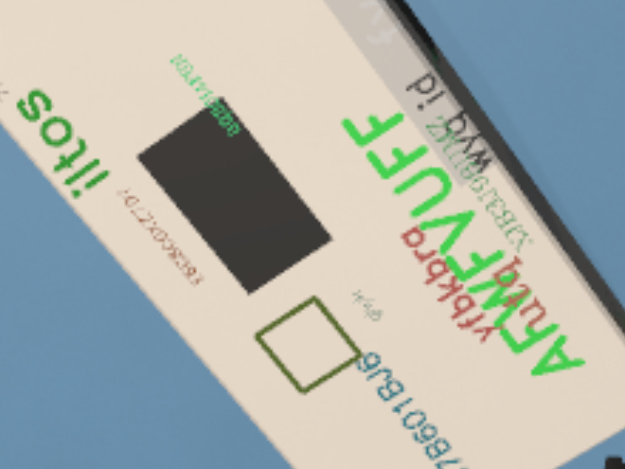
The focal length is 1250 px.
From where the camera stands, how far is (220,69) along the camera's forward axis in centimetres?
17.6

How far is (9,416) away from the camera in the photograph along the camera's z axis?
233 mm

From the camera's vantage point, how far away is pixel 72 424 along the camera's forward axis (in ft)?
0.767

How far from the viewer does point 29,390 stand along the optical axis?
23.1cm

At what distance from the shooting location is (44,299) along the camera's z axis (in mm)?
224

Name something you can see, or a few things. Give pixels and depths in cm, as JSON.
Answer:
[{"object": "box", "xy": [265, 137], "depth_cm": 18.0}]

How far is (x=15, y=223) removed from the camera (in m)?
0.218
